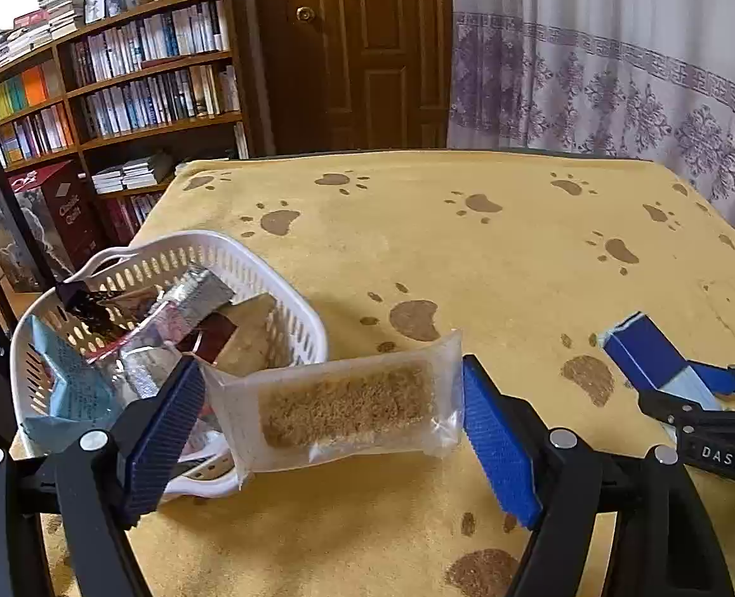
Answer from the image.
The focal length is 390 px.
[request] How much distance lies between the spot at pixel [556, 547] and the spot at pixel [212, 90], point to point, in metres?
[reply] 1.597
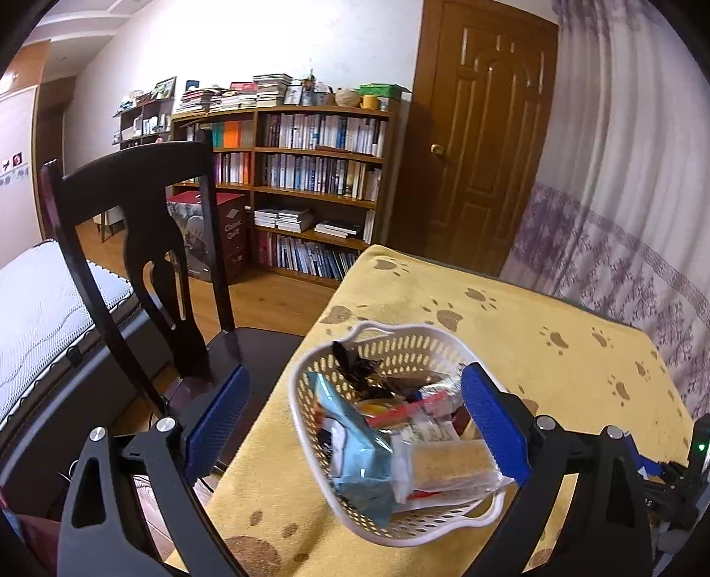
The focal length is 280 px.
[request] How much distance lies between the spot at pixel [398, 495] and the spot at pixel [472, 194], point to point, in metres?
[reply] 1.679
